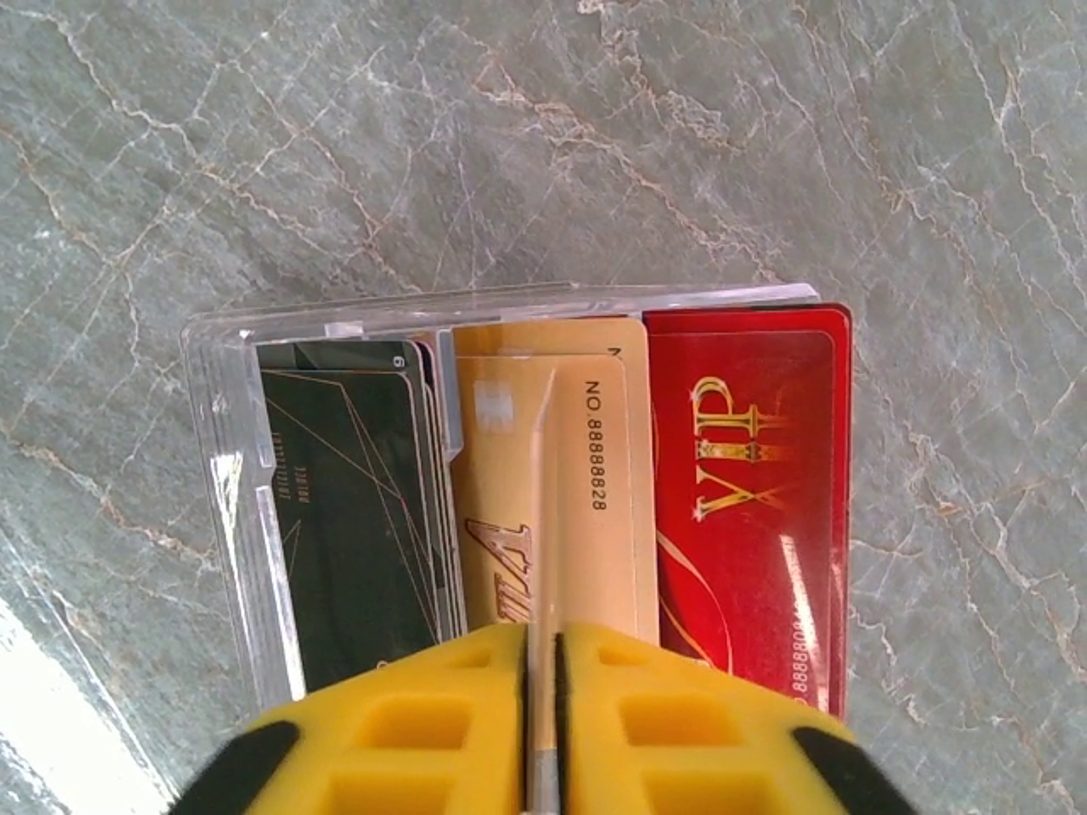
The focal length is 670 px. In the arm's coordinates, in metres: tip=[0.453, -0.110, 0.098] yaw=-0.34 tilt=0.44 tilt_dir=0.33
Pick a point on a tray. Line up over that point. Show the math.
Tray: at (223, 427)
Where the gripper would land: (484, 565)
Error right in the image ≈ -0.049 m
Error up in the image ≈ 0.021 m
Image right, in the arm's axes = (cos(yaw), sin(yaw)) = (cos(-0.34), sin(-0.34)) = (0.943, -0.333)
Image up, in the arm's axes = (-sin(yaw), cos(yaw)) = (0.333, 0.943)
Move = error right × image right + error up × image up = -0.049 × (0.943, -0.333) + 0.021 × (0.333, 0.943) = (-0.039, 0.036) m
New position = tip + move = (0.453, -0.110) + (-0.039, 0.036) = (0.414, -0.074) m
Distance to move = √((-0.039)² + 0.036²) = 0.053 m
Already lined up (within 0.02 m)? 0.053 ≥ 0.02, so no
